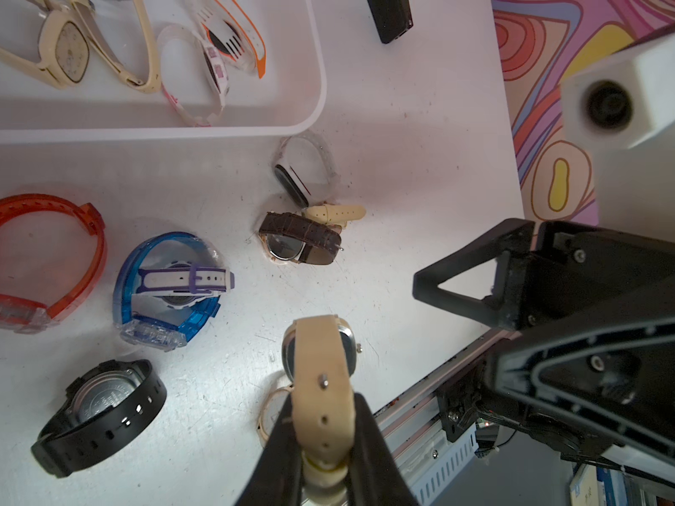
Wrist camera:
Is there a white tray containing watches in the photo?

Yes, a white tray containing several watches is visible.

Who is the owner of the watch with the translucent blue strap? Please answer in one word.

Unknown

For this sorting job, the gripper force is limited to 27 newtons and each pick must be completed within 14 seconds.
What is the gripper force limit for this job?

The gripper force limit is 27 newtons.

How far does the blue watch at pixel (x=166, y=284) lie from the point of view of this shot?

174 millimetres

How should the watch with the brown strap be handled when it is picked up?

It should be gripped gently by its strap so that the watch face is not scratched.

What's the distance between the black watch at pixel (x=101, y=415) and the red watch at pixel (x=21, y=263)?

104 millimetres

